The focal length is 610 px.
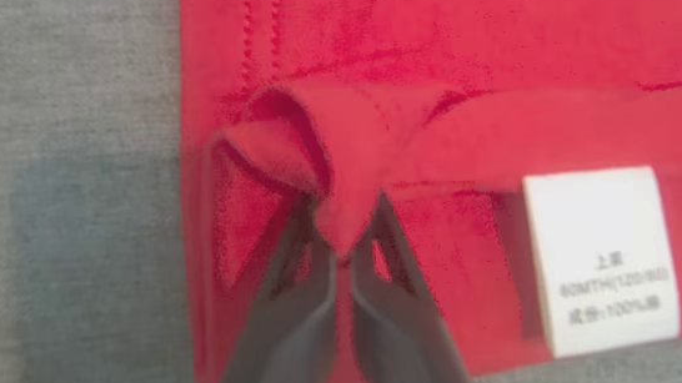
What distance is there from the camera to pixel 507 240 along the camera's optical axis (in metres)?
0.129

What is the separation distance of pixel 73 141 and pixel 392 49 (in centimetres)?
6.5

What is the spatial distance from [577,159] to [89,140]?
0.096m

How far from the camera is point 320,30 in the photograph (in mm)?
122

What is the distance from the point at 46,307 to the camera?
119 mm

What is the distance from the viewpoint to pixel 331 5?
0.122 meters

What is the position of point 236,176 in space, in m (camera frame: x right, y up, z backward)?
(-0.020, 0.003, -0.117)

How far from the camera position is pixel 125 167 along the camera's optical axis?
0.119m

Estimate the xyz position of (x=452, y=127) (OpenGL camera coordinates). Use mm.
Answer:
(22, 12, -121)

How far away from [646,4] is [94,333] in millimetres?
139

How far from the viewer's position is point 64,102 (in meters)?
0.116

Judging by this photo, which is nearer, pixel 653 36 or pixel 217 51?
pixel 217 51

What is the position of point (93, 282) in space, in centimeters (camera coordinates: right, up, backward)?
(-4.7, -1.7, -12.0)

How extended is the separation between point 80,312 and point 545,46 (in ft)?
0.358

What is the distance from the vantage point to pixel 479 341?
0.437ft

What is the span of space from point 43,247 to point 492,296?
0.293 feet

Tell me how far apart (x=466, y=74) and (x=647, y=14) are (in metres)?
0.049

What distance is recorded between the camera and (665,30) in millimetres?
141

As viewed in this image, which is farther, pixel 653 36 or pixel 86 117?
pixel 653 36

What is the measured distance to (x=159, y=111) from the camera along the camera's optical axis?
0.120 m
